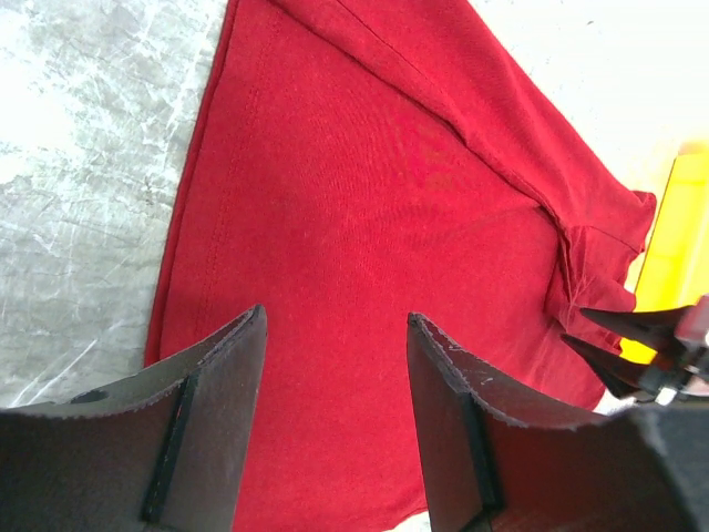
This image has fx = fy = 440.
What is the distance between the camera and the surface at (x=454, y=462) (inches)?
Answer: around 3 inches
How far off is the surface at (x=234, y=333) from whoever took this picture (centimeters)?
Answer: around 12 centimeters
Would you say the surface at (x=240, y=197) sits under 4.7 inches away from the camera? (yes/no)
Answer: no
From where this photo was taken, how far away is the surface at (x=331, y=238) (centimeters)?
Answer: around 27 centimeters
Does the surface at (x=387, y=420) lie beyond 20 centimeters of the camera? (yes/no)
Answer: yes
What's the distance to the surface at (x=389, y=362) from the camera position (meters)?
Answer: around 0.32 meters
